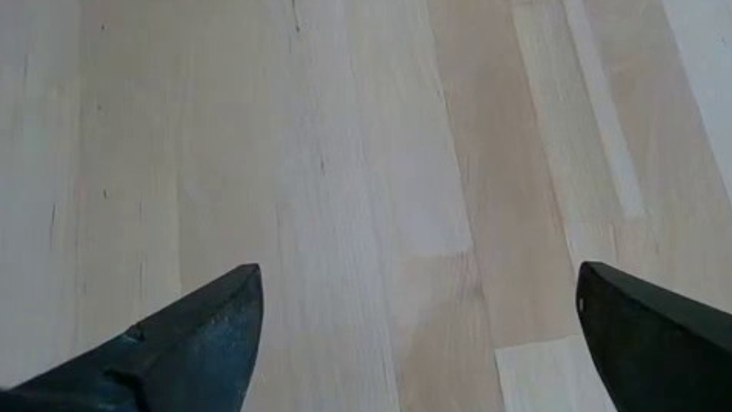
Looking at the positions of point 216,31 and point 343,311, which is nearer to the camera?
point 343,311

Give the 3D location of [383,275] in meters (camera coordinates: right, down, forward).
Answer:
(0.008, 0.033, 0.235)

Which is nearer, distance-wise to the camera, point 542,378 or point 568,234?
point 542,378

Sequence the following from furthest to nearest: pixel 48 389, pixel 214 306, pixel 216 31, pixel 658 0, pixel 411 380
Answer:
pixel 658 0 → pixel 216 31 → pixel 411 380 → pixel 214 306 → pixel 48 389

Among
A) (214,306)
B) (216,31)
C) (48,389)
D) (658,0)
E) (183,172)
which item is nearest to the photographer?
(48,389)

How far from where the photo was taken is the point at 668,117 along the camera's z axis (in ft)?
0.88

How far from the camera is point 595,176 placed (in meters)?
0.26

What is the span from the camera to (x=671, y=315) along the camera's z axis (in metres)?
0.08

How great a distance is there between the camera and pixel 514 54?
275 millimetres

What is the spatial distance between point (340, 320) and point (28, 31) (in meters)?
0.22

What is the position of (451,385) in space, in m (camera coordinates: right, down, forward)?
(0.038, 0.080, 0.222)

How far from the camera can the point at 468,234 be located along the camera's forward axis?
0.24 metres

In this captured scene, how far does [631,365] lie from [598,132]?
0.20 metres

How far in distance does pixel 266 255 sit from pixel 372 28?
13.8 centimetres

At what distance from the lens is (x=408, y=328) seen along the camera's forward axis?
22.8cm

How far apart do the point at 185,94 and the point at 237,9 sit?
5.8 centimetres

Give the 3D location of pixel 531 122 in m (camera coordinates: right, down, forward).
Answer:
(0.088, -0.044, 0.263)

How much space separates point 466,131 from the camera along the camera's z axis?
0.851 ft

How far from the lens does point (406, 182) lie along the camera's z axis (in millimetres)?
249

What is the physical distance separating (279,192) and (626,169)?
7.08 inches

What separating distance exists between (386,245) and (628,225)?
12.3 centimetres

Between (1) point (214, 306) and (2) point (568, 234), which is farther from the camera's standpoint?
(2) point (568, 234)

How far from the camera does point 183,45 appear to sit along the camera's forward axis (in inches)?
10.41
